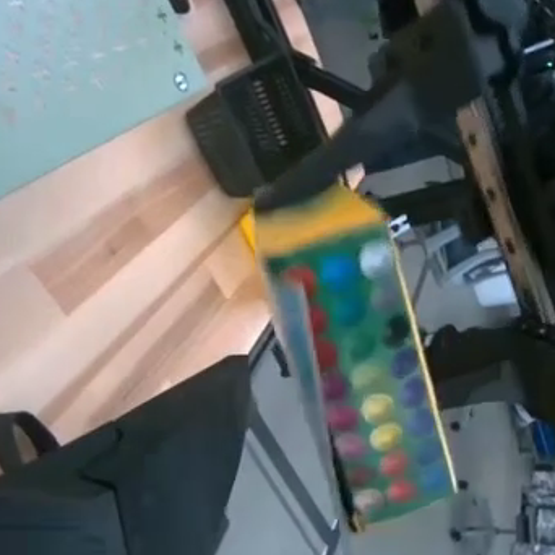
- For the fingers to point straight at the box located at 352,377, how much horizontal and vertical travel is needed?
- left by 0.011 m and down by 0.001 m
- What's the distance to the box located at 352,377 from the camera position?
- 0.112 m
